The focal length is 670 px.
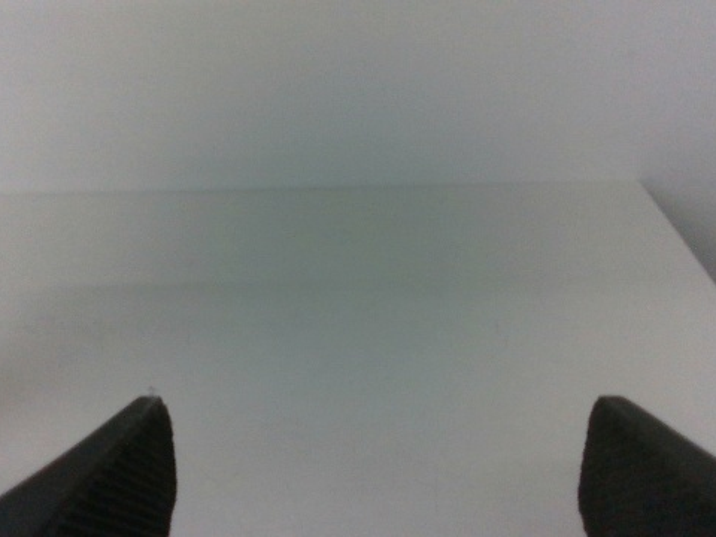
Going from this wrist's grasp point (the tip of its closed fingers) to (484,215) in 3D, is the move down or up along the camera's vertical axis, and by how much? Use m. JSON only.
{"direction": "up", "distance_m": 0.078}

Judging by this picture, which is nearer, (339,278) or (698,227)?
(339,278)

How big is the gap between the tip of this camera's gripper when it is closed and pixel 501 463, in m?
0.256

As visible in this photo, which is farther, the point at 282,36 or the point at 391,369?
the point at 282,36

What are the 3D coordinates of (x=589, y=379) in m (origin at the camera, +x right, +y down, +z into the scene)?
(0.139, 0.066, 0.408)

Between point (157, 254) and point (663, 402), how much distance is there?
383mm

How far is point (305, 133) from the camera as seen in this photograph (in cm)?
63.4

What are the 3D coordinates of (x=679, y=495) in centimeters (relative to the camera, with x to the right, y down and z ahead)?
(4.2, 2.9, 8.9)

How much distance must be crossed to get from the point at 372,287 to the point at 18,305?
258 mm

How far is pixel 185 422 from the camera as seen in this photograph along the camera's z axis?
0.383 metres

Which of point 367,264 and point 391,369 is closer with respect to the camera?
point 391,369

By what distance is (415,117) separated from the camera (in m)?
0.620

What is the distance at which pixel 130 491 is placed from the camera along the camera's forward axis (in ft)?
0.318

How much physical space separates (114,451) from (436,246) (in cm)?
46.9

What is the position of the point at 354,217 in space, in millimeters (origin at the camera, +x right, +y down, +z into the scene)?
(-3, -46, 599)

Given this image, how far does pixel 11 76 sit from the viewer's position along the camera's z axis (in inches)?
24.40

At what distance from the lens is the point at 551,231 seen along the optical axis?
22.34 inches

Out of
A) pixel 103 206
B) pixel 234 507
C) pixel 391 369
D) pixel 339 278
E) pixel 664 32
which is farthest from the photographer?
pixel 103 206

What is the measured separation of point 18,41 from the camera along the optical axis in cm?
60.1

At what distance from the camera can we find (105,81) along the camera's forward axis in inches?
24.31

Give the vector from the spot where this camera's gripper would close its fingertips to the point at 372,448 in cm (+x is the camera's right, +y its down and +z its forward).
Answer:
(0.4, 6.6, 24.6)

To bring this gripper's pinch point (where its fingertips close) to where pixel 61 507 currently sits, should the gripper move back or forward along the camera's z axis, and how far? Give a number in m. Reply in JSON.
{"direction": "back", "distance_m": 0.040}

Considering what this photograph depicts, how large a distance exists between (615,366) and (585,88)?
0.287 meters

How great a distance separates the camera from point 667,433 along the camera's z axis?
10.1cm

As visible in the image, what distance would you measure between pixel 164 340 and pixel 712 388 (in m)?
0.338

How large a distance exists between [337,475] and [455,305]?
17.2 centimetres

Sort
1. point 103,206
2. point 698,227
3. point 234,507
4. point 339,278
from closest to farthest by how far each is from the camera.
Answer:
point 234,507 → point 339,278 → point 103,206 → point 698,227
